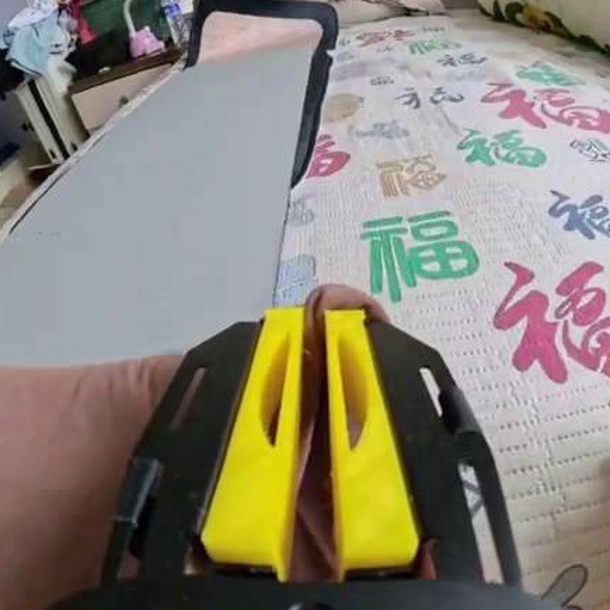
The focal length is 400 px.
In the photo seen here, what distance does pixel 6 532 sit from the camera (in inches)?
6.85

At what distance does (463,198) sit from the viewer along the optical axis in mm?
386

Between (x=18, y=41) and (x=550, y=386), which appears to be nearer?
(x=550, y=386)

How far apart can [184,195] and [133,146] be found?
1.030 feet

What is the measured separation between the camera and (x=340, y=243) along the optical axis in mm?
372

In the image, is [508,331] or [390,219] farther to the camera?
[390,219]

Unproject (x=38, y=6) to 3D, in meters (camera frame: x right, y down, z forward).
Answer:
(-1.284, -1.433, 1.335)

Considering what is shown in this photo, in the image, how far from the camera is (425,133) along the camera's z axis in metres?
0.507

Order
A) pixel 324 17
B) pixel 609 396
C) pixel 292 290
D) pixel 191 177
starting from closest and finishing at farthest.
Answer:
pixel 609 396 → pixel 292 290 → pixel 191 177 → pixel 324 17

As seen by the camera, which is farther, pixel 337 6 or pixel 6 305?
pixel 337 6

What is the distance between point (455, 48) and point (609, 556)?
109.9cm

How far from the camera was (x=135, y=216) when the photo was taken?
1.558ft

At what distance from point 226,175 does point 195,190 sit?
0.045 meters

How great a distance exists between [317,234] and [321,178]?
0.116 metres

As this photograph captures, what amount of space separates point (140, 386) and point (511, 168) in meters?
0.437

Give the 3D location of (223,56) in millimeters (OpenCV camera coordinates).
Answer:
(-283, -849, 1201)

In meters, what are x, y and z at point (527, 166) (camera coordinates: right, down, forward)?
(0.261, -0.165, 0.408)

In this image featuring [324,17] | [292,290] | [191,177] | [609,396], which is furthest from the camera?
[324,17]

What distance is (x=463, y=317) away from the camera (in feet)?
0.935

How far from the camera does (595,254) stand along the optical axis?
0.979ft

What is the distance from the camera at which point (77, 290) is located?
0.388m

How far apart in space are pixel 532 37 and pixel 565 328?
1216mm

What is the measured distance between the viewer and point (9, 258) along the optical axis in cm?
49.0
